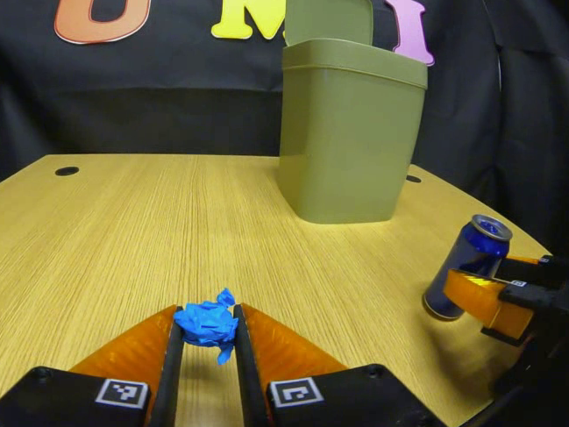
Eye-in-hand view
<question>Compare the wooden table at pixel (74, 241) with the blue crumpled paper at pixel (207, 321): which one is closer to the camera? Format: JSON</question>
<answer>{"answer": "blue crumpled paper"}</answer>
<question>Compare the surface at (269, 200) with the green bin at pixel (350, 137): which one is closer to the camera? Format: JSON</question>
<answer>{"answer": "green bin at pixel (350, 137)"}</answer>
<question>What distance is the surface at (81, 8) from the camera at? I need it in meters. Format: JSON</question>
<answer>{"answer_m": 0.386}</answer>
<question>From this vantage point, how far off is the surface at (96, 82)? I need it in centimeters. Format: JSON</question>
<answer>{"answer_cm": 50.2}</answer>
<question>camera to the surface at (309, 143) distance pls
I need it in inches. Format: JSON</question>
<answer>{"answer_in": 14.4}</answer>
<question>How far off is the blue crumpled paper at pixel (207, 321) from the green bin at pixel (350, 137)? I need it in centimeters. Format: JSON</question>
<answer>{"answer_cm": 31.4}</answer>
